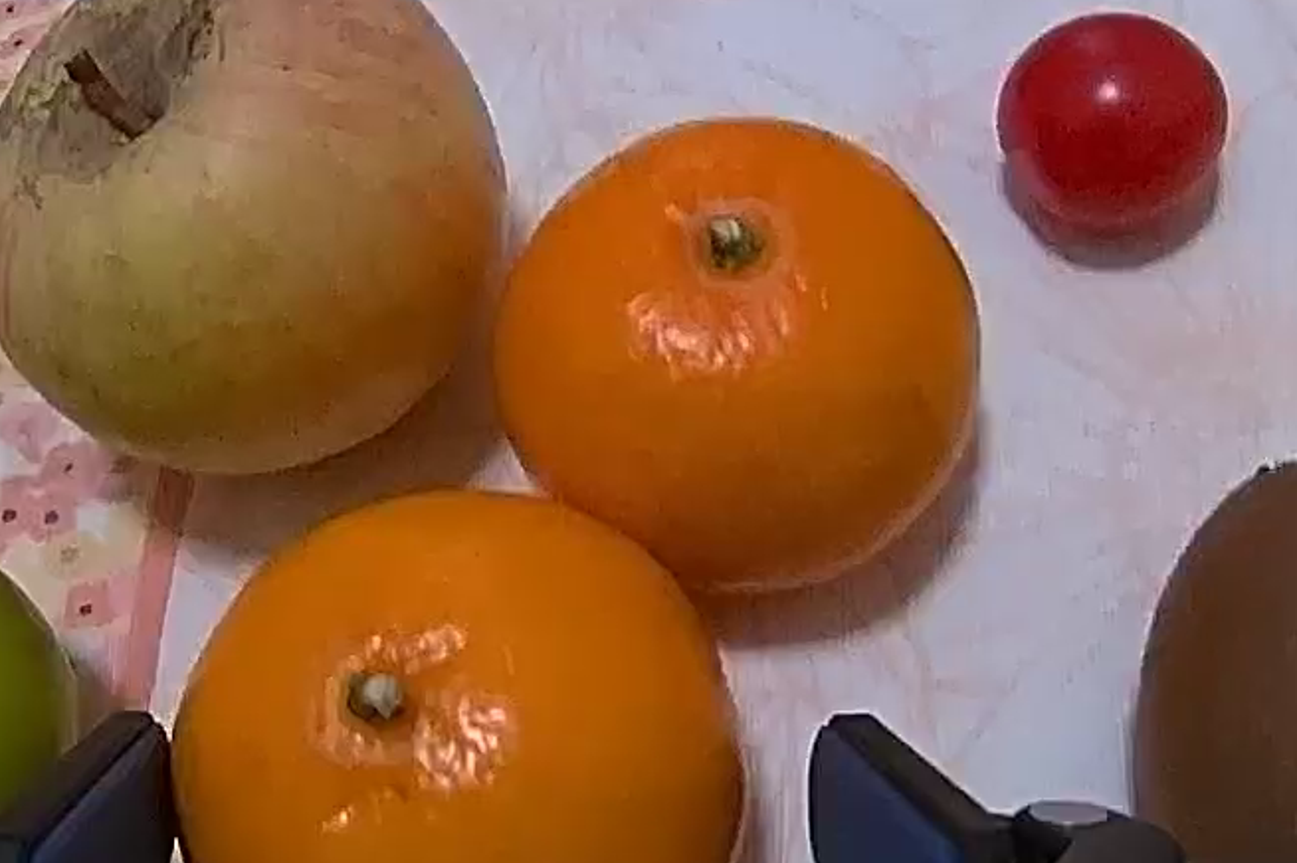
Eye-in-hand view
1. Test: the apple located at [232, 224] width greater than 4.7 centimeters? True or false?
True
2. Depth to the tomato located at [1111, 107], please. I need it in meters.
0.188 meters
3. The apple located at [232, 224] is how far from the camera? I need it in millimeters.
168 millimeters
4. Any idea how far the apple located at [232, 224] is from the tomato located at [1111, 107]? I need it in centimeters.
12.0 centimeters
